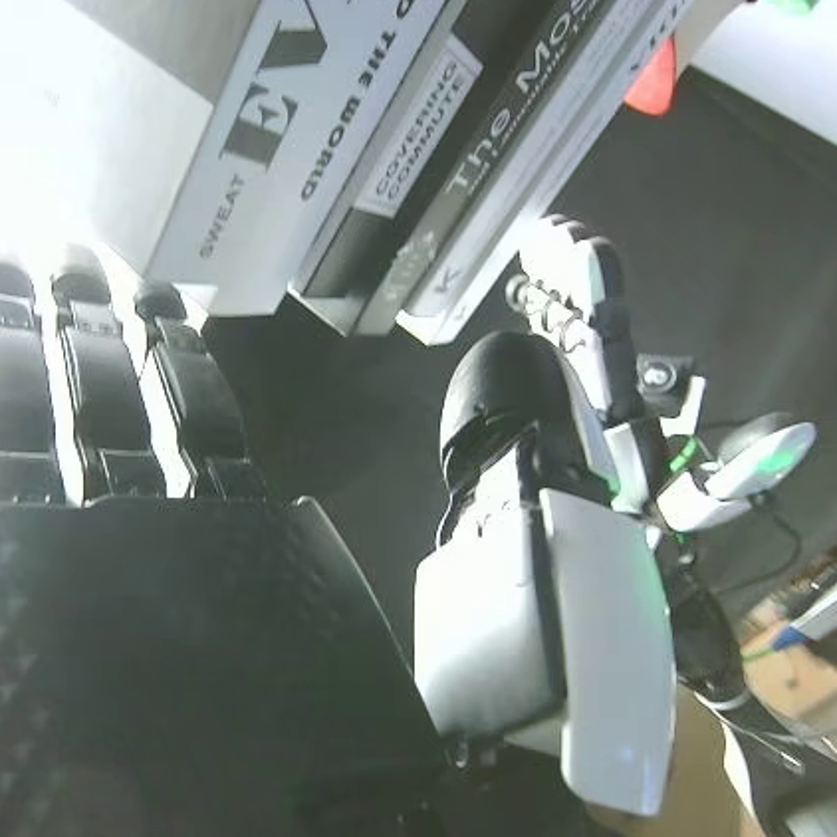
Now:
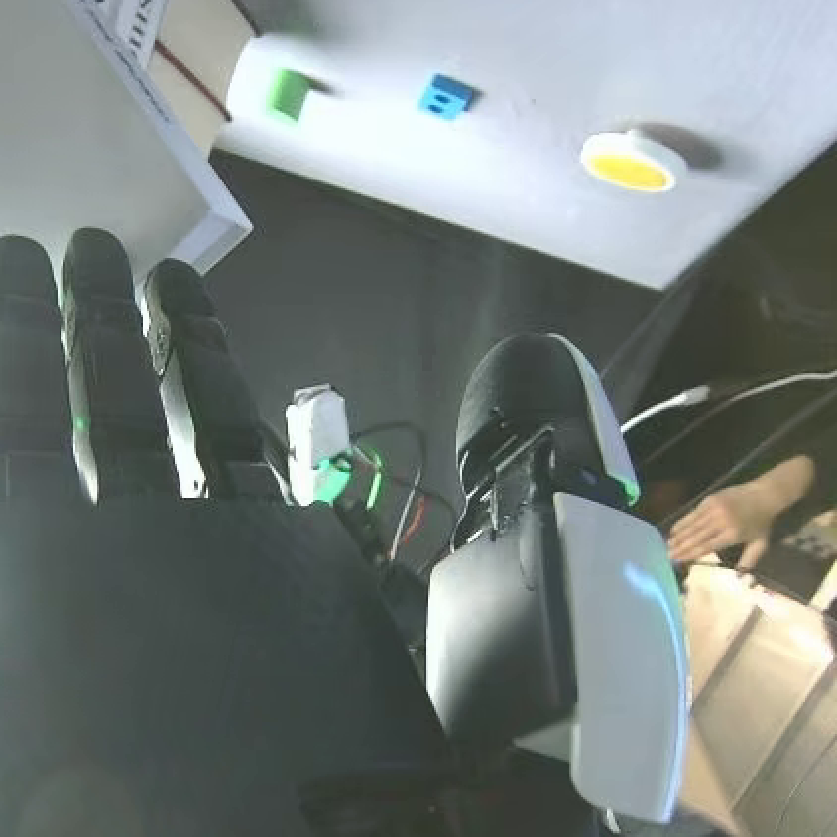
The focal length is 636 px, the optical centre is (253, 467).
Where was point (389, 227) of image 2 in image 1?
[753, 138]
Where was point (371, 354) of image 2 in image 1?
[673, 292]
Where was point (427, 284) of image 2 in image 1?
[776, 222]
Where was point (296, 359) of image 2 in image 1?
hidden
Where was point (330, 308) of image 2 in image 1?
[640, 226]
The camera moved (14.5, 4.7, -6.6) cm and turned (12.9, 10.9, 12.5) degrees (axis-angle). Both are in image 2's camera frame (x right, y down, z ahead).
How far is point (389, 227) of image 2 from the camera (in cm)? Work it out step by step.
Match in image 1: (753, 138)
Lens distortion: too large to triangulate
Estimated depth ≈ 88.2 cm
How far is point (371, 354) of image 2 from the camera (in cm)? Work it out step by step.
Match in image 1: (673, 292)
Lens distortion: too large to triangulate
Estimated depth ≈ 93.6 cm
